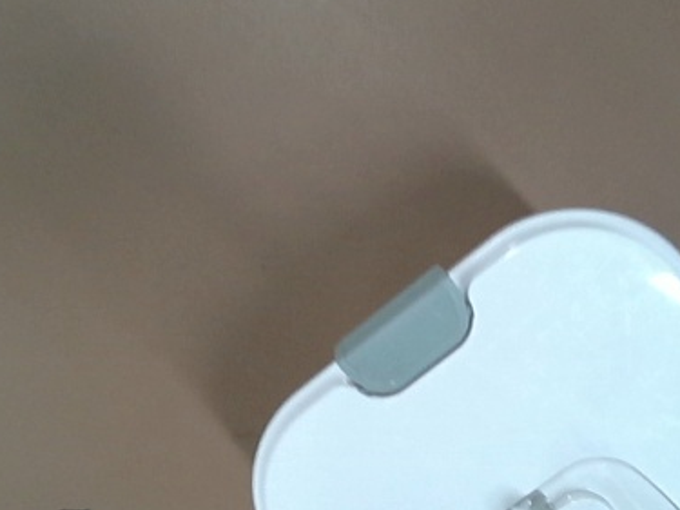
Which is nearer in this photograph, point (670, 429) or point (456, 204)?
point (670, 429)

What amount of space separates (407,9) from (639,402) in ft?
0.96

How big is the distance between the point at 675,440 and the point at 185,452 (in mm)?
327

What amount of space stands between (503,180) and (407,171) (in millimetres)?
64

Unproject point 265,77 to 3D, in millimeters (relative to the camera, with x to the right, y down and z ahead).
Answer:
(-50, -120, 482)

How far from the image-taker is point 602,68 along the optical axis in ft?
1.50

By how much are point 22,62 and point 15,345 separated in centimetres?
20.2

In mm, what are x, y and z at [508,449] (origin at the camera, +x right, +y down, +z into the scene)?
(78, 89, 319)

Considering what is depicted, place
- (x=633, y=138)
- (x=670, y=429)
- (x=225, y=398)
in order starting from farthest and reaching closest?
(x=225, y=398) > (x=633, y=138) > (x=670, y=429)

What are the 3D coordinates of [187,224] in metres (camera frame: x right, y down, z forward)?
(-0.106, -0.021, 0.492)

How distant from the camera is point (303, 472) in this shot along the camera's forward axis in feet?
1.08

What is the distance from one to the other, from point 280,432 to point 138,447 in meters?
0.21

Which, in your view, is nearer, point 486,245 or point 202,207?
point 486,245

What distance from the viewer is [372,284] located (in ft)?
1.57

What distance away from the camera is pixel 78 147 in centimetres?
49.8

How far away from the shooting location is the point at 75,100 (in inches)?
19.59

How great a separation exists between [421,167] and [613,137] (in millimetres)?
126

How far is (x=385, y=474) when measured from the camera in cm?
32.6

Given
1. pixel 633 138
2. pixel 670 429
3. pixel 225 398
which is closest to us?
pixel 670 429

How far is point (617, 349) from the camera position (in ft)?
1.02

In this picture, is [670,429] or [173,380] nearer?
[670,429]

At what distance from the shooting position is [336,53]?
47.6cm

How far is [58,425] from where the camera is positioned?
1.666ft
